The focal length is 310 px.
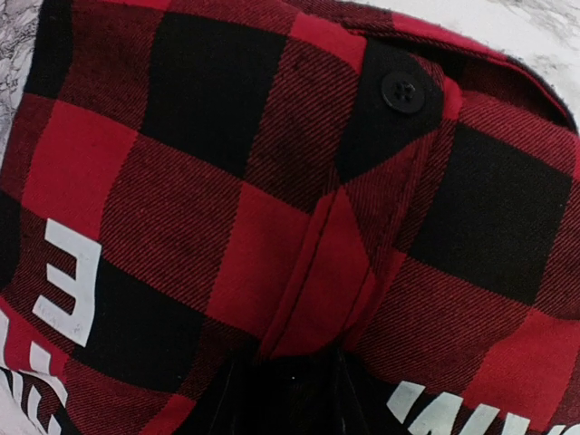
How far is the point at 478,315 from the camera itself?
71 millimetres

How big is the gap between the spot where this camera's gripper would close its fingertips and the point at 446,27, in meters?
0.152

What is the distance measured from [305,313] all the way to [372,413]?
0.105ft

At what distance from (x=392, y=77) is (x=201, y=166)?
0.058 m

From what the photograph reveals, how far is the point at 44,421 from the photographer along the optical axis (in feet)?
0.275

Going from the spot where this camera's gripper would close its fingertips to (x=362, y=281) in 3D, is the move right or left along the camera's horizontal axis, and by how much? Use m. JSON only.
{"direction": "right", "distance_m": 0.020}

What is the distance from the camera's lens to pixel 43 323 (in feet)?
0.277

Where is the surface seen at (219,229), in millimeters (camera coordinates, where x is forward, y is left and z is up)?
(81, 16, -4)

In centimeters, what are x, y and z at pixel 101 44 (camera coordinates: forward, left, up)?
(8.3, 6.2, 5.8)

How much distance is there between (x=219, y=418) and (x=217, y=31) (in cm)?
10.4

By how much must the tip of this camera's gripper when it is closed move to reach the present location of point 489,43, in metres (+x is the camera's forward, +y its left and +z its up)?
(0.010, -0.092, 0.128)

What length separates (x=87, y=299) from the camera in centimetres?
8.3

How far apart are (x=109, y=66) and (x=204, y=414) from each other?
106 mm

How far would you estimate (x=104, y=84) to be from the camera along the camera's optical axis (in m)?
0.084

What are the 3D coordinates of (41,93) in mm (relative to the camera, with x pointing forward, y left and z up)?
(87, 91, 46)

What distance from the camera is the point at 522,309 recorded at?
69 millimetres

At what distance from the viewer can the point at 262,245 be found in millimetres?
81

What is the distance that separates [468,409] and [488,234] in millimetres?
57

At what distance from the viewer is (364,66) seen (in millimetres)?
78

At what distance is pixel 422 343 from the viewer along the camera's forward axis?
0.244ft

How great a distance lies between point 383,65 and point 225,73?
0.044 metres
